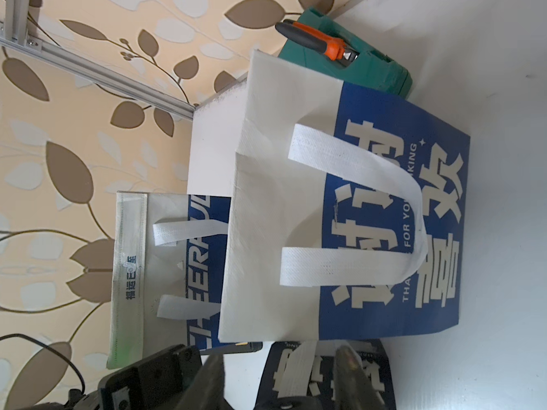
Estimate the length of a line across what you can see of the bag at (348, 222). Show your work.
Actual size ≈ 19.0 cm
Edges: (337, 338), (361, 87)
Size in pixels = sqrt((361 - 337)^2 + (338 - 87)^2) = 252 px
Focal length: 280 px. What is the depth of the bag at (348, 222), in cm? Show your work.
Distance = focal length * actual size / size in pixels = 280 * 19.0 / 252 = 21.1 cm
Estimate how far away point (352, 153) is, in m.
0.214
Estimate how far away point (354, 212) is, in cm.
23.4
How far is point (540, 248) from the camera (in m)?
0.267
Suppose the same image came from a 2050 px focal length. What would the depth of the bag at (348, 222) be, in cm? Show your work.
Distance = focal length * actual size / size in pixels = 2050 * 19.0 / 252 = 154.6 cm
